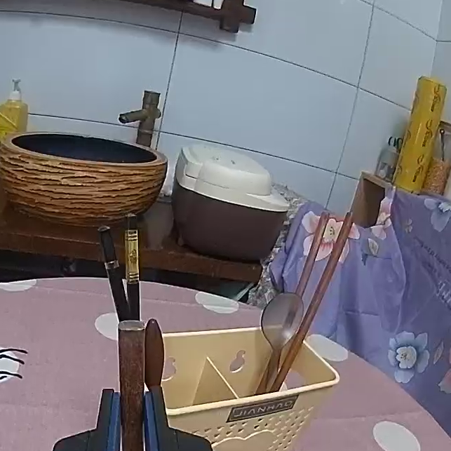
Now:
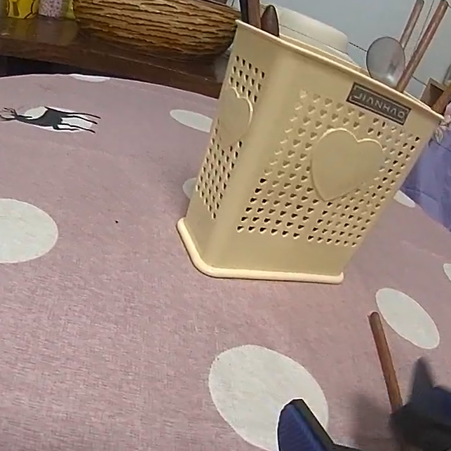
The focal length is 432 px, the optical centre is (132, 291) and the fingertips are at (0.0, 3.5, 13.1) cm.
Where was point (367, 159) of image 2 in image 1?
[257, 444]
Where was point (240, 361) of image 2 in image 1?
out of view
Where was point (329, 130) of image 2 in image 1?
[214, 444]
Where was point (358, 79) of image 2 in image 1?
[235, 405]
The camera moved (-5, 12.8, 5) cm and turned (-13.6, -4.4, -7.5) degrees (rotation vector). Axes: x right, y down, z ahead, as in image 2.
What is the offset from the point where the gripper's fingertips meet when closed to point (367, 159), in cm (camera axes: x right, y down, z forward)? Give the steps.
Same point in image 1: (257, 444)
Lens distortion: too large to triangulate
Estimated depth ≈ 22.8 cm
Right of the camera ≈ 14.4 cm
Down from the camera ≈ -8.1 cm
Offset = (right, down, depth) - fingertips = (14.4, -8.1, 22.8) - (0.0, 3.5, 13.1) = (14.4, -11.6, 9.7) cm
Is that point where the fingertips would close? no
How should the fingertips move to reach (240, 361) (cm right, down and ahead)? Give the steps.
Same point in image 1: out of view, so can't triangulate
Estimated depth ≈ 22.9 cm
Right of the camera ≈ 5.9 cm
Down from the camera ≈ 3.8 cm
Offset = (right, down, depth) - fingertips = (5.9, 3.8, 22.9) - (0.0, 3.5, 13.1) = (5.9, 0.3, 9.8) cm
Is that point where the fingertips would close? no
